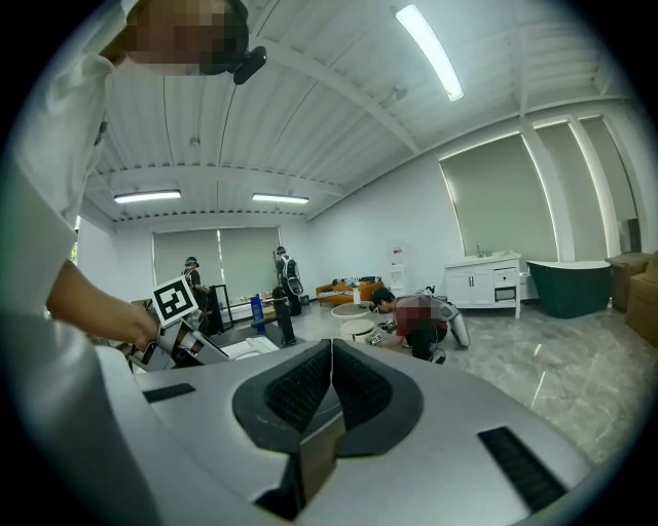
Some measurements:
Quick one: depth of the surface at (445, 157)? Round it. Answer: The distance between the lens and the surface at (445, 157) is 202 cm.
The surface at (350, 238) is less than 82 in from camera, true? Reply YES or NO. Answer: NO
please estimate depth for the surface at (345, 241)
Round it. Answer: From where the picture was taken, the surface at (345, 241) is about 398 cm away.
